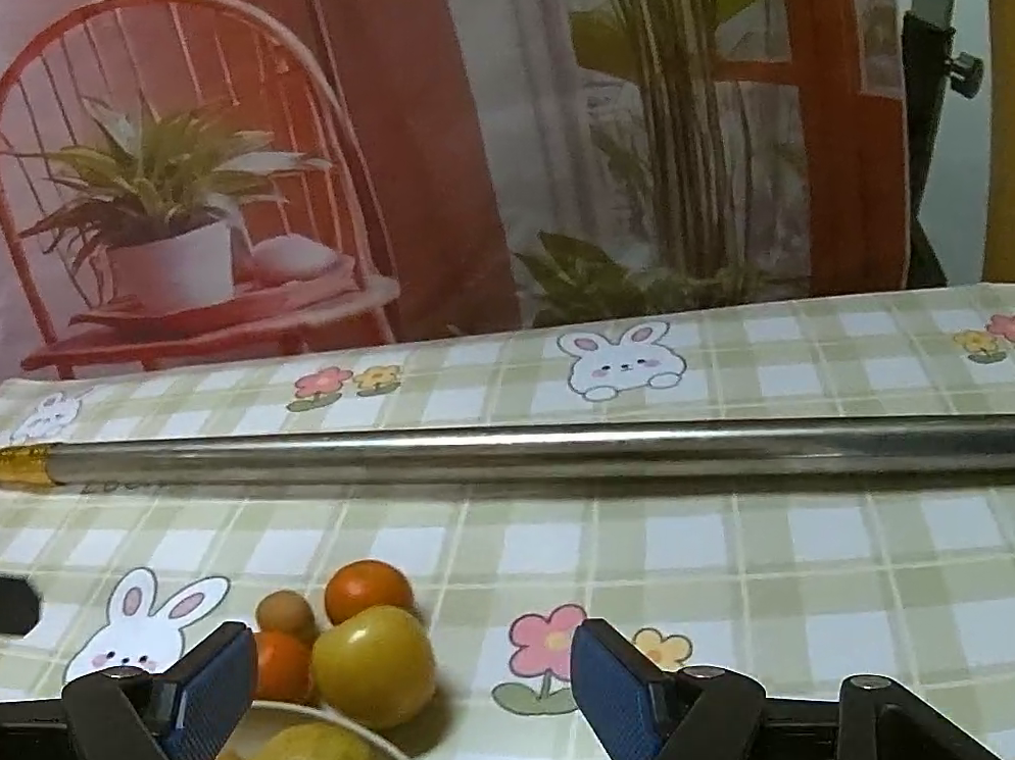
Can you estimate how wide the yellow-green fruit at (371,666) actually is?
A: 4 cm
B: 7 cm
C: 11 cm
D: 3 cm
A
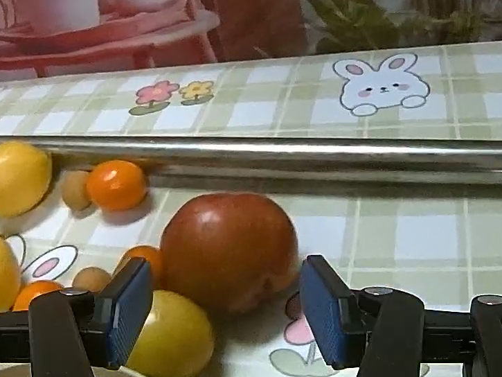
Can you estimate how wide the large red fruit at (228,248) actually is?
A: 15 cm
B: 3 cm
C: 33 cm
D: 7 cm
D
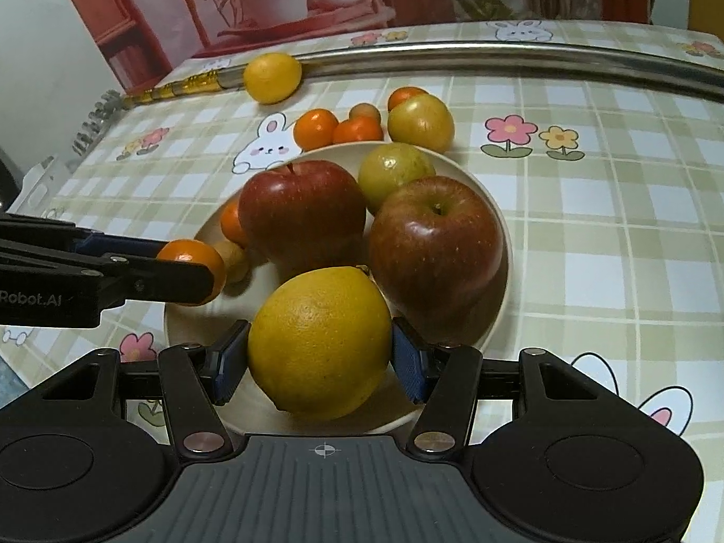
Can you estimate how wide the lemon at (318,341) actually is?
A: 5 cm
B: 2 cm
A
